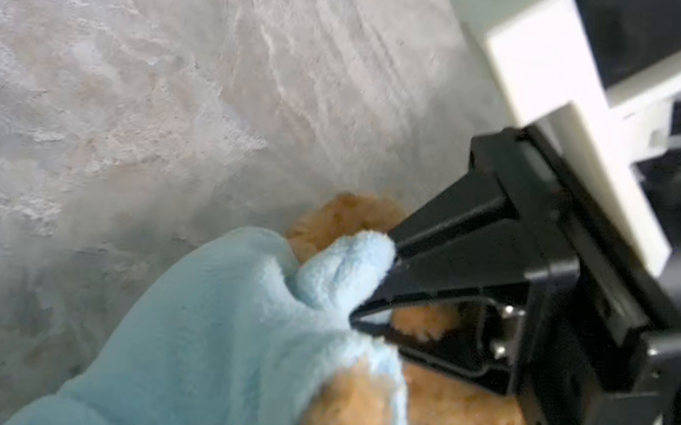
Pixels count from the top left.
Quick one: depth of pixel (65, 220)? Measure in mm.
about 232 millimeters

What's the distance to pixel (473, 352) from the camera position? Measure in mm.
about 179 millimeters

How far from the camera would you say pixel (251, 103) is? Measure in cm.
about 32.0 centimeters

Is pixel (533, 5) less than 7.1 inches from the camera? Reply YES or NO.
YES

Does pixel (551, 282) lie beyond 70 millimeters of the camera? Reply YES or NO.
YES

